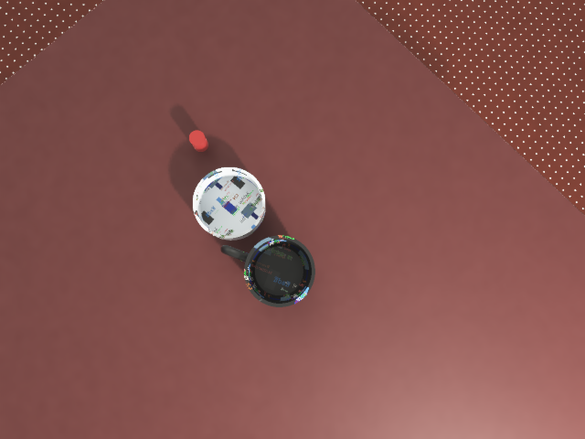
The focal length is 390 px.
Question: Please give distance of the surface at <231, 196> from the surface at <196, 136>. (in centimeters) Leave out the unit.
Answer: 8.1

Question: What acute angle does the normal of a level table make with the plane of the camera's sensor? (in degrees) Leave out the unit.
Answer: 82

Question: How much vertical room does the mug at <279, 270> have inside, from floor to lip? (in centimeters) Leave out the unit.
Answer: 5.4

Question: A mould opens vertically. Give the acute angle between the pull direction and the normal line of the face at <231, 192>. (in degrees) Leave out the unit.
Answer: 0

